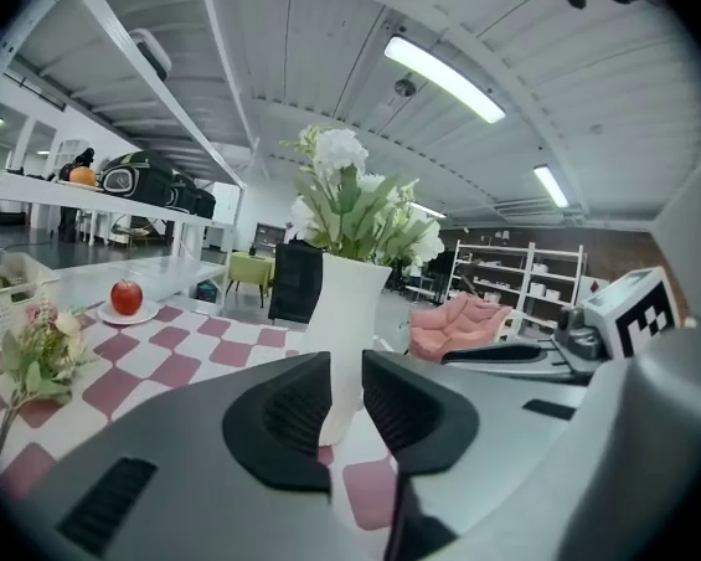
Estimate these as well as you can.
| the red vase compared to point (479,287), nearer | not in this picture |
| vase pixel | (349,312) |
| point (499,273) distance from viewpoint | 12 ft |
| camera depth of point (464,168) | 9 ft |
